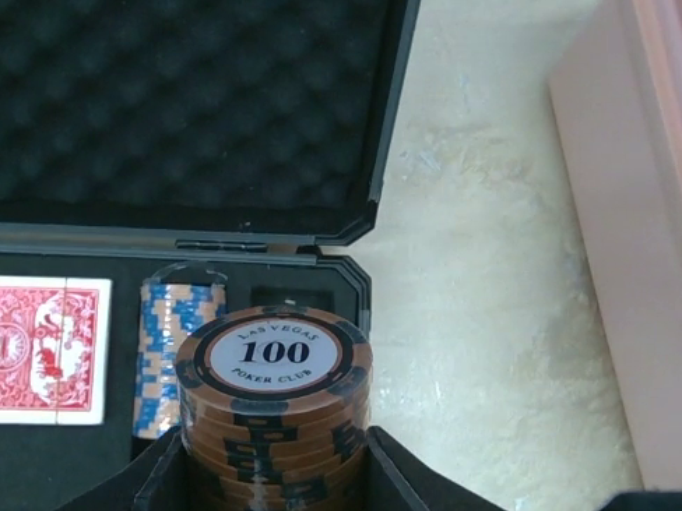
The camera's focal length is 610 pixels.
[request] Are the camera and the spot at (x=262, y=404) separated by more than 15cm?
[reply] No.
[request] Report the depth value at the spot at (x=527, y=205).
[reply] About 37.8cm from the camera.
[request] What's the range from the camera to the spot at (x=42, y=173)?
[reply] It's about 27.1cm away.
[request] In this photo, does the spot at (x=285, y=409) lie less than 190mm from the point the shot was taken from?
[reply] Yes.
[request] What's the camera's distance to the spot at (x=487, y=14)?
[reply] Estimated at 40.0cm.
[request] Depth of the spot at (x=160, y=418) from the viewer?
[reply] It's 24.9cm away.
